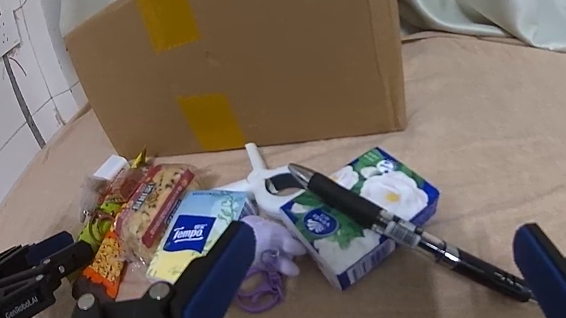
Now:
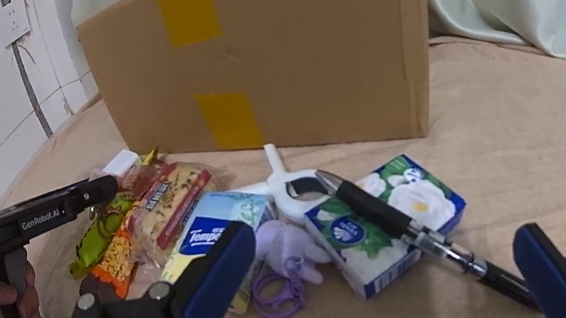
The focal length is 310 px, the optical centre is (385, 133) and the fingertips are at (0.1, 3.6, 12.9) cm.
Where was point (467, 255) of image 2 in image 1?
[439, 244]
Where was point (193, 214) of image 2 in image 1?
[177, 213]
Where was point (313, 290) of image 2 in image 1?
[291, 282]
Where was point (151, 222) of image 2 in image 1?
[137, 222]
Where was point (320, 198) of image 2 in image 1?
[296, 192]
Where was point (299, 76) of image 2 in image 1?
[276, 75]
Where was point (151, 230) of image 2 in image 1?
[137, 229]
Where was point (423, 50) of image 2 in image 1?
[395, 44]
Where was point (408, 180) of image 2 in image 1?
[381, 171]
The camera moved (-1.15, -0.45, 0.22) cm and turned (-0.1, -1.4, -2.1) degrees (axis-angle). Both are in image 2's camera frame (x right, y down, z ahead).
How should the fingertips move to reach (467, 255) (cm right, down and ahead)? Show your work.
In image 1: (439, 244)
Lens distortion: too large to triangulate
Depth by eye ≈ 13.1 cm
Right of the camera ≈ 3.8 cm
Down from the camera ≈ 5.6 cm
Offset = (right, down, depth) - fingertips = (3.8, 5.6, 13.1) - (0.1, 3.6, 12.9) = (3.7, 2.0, 0.2) cm
Would closing now pinch that exact spot? no
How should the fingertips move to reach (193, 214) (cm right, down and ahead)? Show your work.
In image 1: (177, 213)
Lens distortion: large, but it mostly cancels out here
Without the rotation = (177, 213) rotated by (0.1, 1.4, 2.1) degrees = (185, 204)
Disparity in y = 204 - 214 = -10 px
Pixels from centre = 204 - 133 = 71 px
Depth = (focal length * move down - pixels from centre * move ahead) / disparity = (310 * (-0.45) - 71 * 0.22) / (-10) = (-139.5 - 15.62) / (-10) = -155.12 / (-10) = 15.5 cm
Right of the camera ≈ -11.5 cm
Down from the camera ≈ 4.9 cm
Offset = (right, down, depth) - fingertips = (-11.5, 4.9, 15.5) - (0.1, 3.6, 12.9) = (-11.6, 1.3, 2.6) cm
Would closing now pinch that exact spot? no
